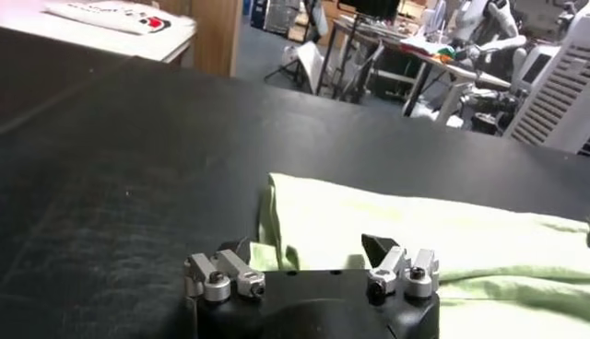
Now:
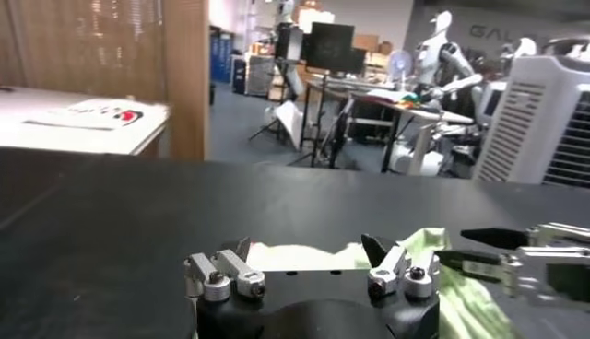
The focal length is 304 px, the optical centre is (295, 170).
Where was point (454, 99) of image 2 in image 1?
[487, 61]
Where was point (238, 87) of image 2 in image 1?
[256, 21]
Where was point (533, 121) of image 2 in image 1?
[582, 91]
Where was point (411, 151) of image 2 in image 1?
[434, 111]
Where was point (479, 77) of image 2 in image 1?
[523, 40]
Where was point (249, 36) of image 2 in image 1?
out of view
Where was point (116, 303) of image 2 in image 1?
[169, 206]
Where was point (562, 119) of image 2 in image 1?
out of view
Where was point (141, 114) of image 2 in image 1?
[168, 23]
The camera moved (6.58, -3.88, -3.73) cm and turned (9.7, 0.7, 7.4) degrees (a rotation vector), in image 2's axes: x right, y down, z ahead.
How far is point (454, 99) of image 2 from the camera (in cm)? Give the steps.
In image 1: (487, 61)
Lens distortion: small
Without the rotation = (487, 61) rotated by (-9.7, -0.7, -7.4) degrees = (461, 95)
Disparity in x = 461 - 454 = 7 px, too small to triangulate
Depth: about 278.6 cm
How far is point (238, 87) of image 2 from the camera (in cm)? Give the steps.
In image 1: (256, 21)
Lens distortion: small
Without the rotation = (256, 21) rotated by (-9.7, -0.7, -7.4) degrees = (240, 86)
Disparity in x = 240 - 238 = 2 px, too small to triangulate
Depth: about 663.9 cm
